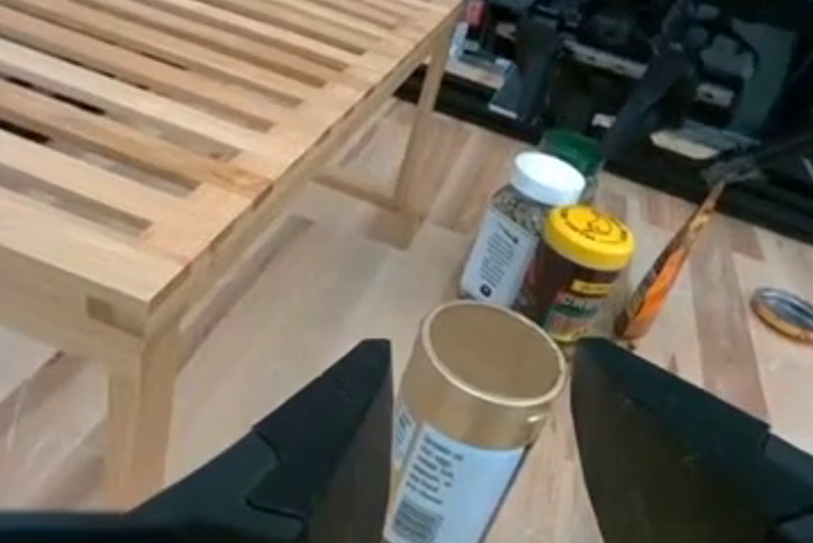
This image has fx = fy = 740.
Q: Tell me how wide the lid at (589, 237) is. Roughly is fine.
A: 46 millimetres
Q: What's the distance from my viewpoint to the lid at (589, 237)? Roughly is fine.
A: 386 millimetres
